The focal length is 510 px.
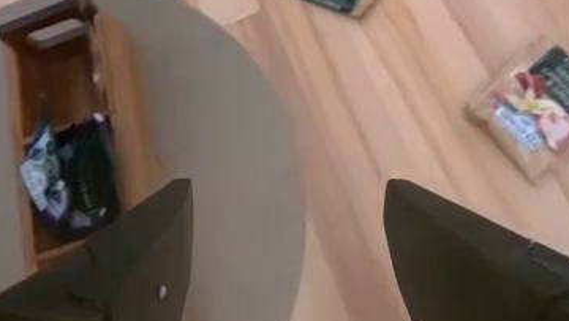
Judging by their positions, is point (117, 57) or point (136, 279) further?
point (117, 57)

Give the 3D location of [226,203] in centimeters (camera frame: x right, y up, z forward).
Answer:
(-3.9, -2.8, 34.5)

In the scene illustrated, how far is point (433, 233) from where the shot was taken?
3.46 inches

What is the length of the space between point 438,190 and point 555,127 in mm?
80

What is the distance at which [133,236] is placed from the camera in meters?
0.08

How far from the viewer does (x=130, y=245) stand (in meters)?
0.07

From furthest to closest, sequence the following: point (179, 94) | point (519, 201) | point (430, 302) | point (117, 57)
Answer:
point (179, 94) > point (117, 57) > point (519, 201) > point (430, 302)

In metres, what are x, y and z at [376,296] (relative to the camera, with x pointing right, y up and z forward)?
(0.054, -0.080, 0.318)

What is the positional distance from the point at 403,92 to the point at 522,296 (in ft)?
0.95

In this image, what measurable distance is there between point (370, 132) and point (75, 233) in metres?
0.20

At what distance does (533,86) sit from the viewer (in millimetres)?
329

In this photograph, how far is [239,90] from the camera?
14.30 inches

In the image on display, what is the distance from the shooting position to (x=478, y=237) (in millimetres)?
81

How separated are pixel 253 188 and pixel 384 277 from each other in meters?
0.10

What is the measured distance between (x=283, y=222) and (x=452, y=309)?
10.02 inches

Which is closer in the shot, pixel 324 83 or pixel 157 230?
pixel 157 230

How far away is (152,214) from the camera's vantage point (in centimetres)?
8.5

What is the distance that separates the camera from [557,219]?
0.31 metres

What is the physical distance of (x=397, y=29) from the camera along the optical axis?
1.175 feet

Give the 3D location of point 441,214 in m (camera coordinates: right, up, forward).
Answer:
(0.026, -0.009, 0.090)

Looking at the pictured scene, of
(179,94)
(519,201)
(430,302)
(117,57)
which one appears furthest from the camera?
(179,94)

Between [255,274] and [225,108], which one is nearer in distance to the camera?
[255,274]

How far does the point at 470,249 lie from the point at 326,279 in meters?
0.25
